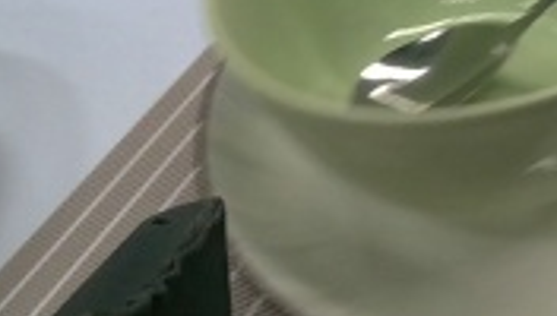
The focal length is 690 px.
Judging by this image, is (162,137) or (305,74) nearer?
(305,74)

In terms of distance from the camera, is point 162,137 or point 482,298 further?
point 162,137

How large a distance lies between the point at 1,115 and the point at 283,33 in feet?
0.481

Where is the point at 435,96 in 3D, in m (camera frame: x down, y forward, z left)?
(-0.018, 0.192, -0.045)

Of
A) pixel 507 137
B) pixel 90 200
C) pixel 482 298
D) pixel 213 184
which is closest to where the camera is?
pixel 507 137

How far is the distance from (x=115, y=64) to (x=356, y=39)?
118mm

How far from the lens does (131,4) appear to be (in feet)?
1.047

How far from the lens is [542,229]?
17.3cm

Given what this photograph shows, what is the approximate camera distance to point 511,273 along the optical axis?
16.7cm

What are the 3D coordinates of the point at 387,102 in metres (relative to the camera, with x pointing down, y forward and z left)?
(-0.016, 0.199, -0.032)

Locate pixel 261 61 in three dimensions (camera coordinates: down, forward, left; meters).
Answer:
(-0.024, 0.180, 0.004)

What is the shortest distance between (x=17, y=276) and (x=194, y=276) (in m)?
0.166

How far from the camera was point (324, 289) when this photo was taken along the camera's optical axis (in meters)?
0.170

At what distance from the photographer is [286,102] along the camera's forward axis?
13.6cm

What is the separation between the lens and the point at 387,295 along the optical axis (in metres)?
0.169

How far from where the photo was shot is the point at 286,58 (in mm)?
195

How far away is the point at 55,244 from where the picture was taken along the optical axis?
235 millimetres

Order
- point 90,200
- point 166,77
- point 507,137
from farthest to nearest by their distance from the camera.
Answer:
point 166,77, point 90,200, point 507,137

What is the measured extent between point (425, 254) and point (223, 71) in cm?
8.4

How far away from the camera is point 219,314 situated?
0.090 m

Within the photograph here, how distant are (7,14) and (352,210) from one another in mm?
224

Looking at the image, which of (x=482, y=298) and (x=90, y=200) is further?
(x=90, y=200)

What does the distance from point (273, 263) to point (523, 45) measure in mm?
102
